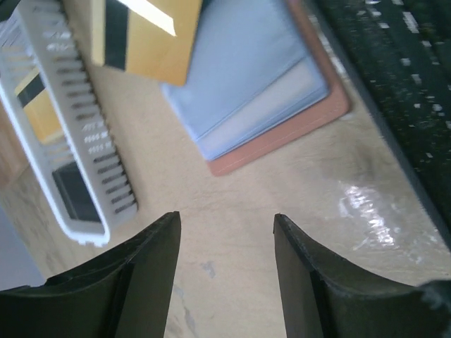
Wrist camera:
how much to nudge the hand left or right for the white slotted tray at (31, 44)
left by 5.8 in
please estimate depth for the white slotted tray
8.7 in
